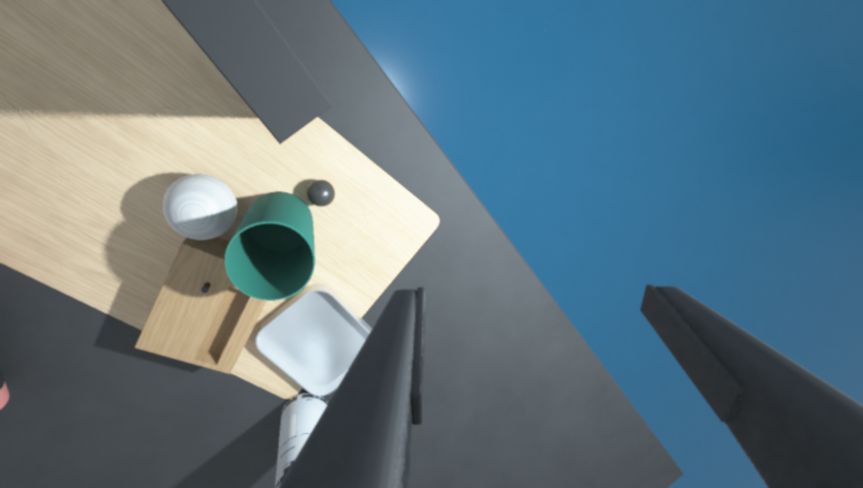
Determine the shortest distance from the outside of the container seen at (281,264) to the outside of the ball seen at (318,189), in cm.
0.6 centimeters.
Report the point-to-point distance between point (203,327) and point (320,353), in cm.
12.9 centimeters.
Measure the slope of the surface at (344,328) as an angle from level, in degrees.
0 deg.
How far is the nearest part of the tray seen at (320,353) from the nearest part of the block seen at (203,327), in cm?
1.0 centimeters.
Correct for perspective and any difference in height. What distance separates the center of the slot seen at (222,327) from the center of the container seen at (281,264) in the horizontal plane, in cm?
10.0 centimeters.
